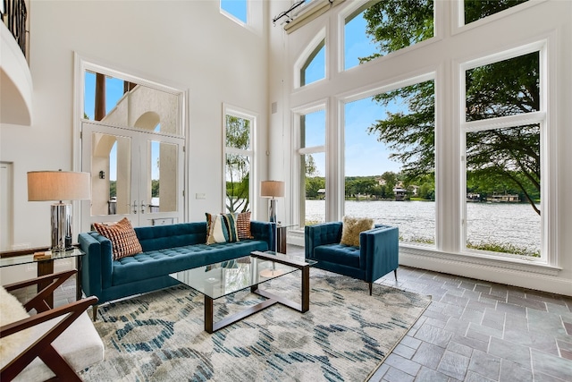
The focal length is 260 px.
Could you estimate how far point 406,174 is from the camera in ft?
14.6

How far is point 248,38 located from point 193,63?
5.65 feet

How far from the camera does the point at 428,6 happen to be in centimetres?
423

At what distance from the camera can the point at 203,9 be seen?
5.16 metres

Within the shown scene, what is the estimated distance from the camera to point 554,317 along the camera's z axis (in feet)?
8.20

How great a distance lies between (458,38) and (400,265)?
3.47 m

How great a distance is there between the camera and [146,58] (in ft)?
14.4

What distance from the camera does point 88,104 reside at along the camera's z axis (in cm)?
395

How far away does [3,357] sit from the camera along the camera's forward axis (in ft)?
3.72

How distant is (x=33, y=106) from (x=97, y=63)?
1057 mm

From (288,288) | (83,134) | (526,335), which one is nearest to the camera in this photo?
(526,335)

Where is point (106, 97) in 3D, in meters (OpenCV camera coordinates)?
(-2.81, -1.47, 4.15)

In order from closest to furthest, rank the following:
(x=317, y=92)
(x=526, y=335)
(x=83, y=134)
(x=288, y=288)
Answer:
(x=526, y=335) → (x=288, y=288) → (x=83, y=134) → (x=317, y=92)

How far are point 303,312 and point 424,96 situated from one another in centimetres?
383

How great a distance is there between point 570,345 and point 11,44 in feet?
16.1

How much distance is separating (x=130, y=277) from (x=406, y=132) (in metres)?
4.42

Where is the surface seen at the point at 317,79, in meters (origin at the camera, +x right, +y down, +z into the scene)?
(0.68, -2.38, 5.66)

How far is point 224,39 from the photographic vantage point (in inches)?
218

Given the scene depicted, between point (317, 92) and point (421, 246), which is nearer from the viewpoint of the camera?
point (421, 246)

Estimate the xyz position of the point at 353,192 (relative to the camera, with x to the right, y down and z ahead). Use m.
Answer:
(1.30, 0.03, 5.11)

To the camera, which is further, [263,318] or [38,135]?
[38,135]

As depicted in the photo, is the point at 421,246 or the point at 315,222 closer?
the point at 421,246

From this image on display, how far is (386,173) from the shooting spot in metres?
4.69
